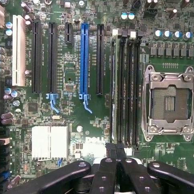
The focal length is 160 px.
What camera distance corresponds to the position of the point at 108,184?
0.254 ft

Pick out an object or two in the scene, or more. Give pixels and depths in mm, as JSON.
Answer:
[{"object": "pale strip", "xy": [114, 88], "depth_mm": 206}]

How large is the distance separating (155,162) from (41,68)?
0.177 meters

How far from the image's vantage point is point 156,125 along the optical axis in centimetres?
20.6

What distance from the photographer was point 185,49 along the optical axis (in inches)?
7.94

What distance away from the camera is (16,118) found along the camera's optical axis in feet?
0.707

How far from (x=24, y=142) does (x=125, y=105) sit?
143mm

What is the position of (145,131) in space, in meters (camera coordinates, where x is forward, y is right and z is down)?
(0.209, 0.066, 0.046)

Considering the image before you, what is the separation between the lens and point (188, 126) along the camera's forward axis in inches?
8.09

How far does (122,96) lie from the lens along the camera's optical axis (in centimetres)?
21.0

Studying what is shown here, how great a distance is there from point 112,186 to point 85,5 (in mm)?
214

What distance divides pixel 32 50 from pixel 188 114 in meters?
0.223

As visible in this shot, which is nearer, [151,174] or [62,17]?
[151,174]

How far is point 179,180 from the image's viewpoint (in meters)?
0.082

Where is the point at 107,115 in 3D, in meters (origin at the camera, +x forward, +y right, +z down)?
(0.213, 0.014, 0.025)

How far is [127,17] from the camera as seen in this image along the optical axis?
0.205 meters
